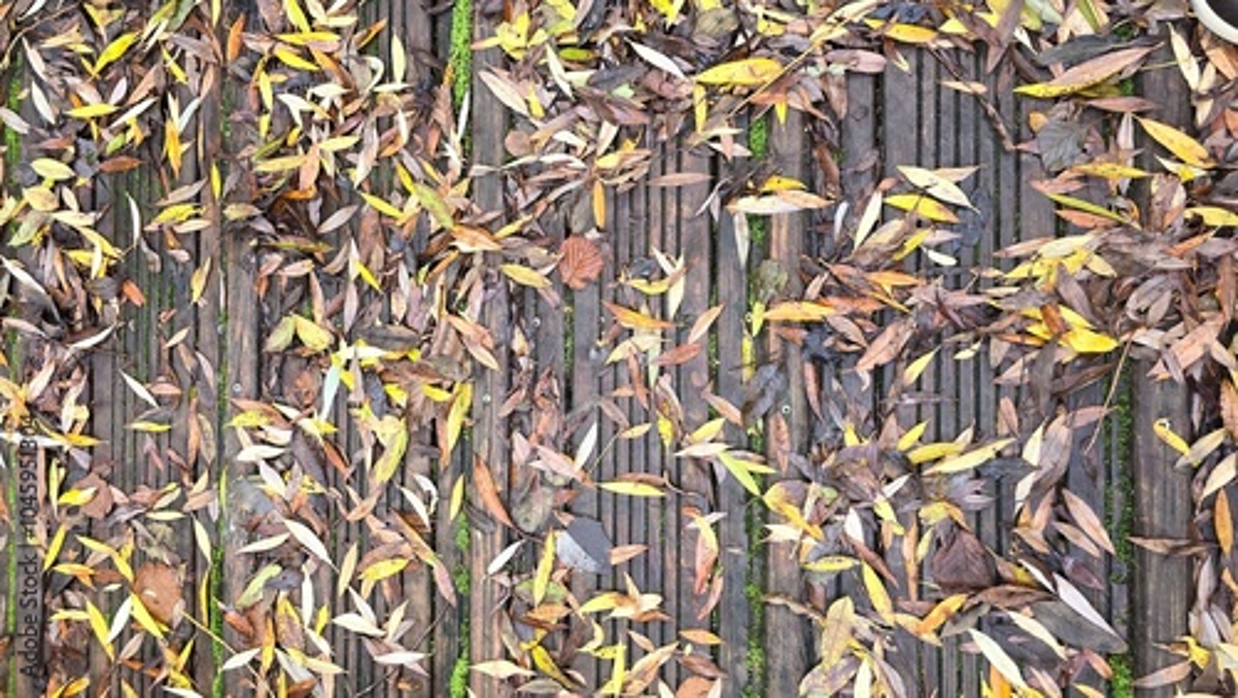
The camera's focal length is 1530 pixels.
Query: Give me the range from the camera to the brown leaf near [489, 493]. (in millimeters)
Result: about 925 millimeters
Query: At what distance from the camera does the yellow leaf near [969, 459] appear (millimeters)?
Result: about 872 millimeters
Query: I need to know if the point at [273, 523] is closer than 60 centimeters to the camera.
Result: no
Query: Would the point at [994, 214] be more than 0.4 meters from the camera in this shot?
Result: yes
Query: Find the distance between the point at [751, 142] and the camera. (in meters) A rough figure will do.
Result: about 0.91 meters
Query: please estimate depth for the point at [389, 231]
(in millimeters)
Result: about 939 millimeters
